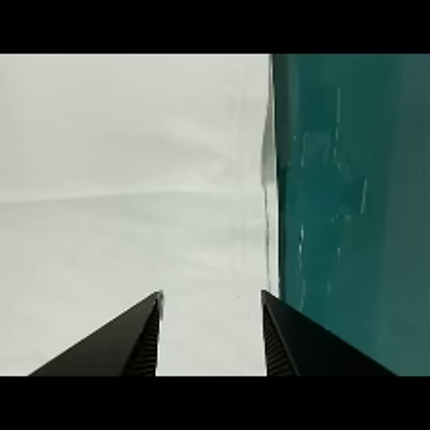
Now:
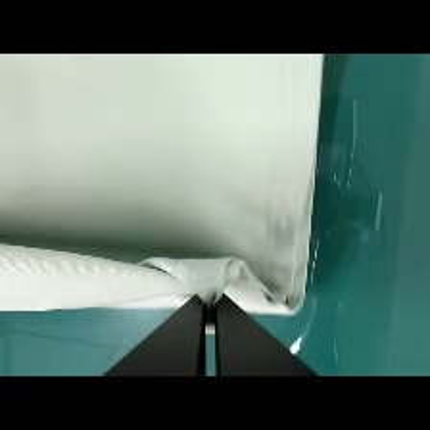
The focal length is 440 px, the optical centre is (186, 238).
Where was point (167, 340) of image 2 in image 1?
on the gripper
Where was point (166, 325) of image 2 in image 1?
on the gripper
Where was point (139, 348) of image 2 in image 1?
on the gripper
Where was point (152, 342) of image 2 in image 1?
on the gripper
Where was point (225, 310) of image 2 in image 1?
on the gripper
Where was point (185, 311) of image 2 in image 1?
on the gripper
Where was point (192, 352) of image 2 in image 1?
on the gripper
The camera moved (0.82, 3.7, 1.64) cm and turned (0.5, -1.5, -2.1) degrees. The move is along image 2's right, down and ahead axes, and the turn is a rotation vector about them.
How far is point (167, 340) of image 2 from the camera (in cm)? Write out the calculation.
Same point in image 1: it moves with the camera, so can't triangulate
Depth by eye ≈ 12.2 cm
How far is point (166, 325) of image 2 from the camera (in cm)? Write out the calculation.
Same point in image 1: it moves with the camera, so can't triangulate
Depth by eye ≈ 13.4 cm
